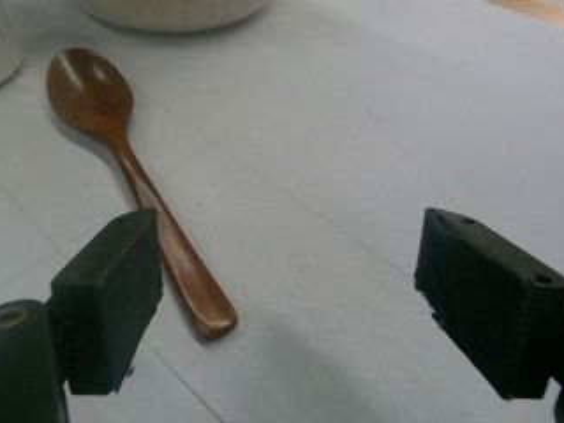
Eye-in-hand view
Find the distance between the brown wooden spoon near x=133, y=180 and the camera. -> Roughly 17.6 cm
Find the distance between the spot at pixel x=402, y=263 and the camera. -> Roughly 17.5 cm
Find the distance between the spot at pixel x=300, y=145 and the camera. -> Roughly 21.1 cm
